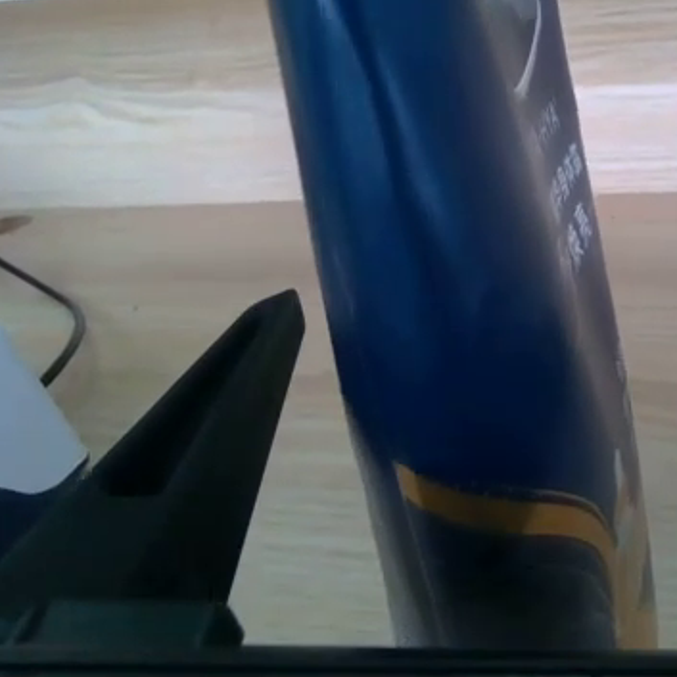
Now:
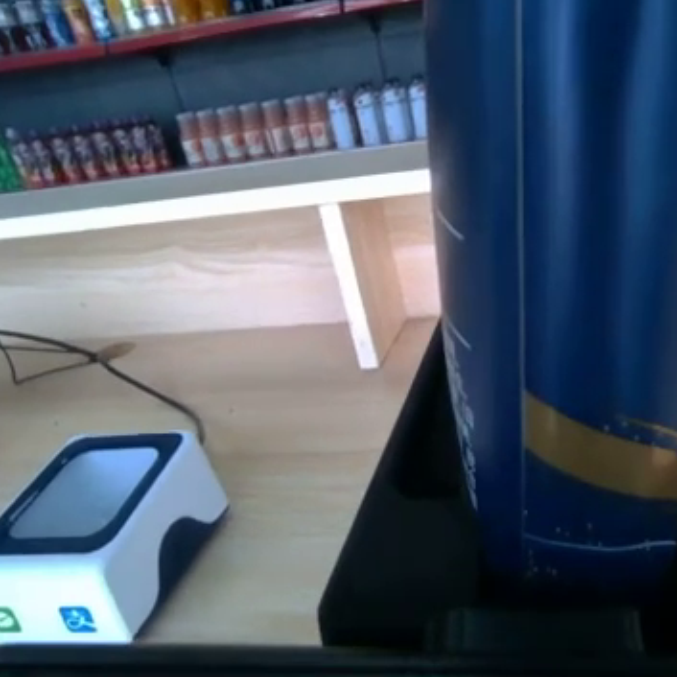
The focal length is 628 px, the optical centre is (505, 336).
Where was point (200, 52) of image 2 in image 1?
out of view
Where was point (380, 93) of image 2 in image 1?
out of view
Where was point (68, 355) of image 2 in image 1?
out of view
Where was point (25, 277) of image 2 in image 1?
out of view
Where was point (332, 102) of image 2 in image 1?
out of view
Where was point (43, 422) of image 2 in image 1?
out of view
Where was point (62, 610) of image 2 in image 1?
out of view
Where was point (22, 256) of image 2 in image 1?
out of view
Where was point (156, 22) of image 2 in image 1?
out of view
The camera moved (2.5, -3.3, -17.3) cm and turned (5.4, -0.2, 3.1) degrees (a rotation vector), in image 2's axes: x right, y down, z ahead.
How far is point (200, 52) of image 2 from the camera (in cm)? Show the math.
Same point in image 1: out of view, so can't triangulate
Depth by eye ≈ 192.4 cm
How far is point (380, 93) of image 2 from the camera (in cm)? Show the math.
Same point in image 1: out of view, so can't triangulate
Depth by eye ≈ 180.6 cm
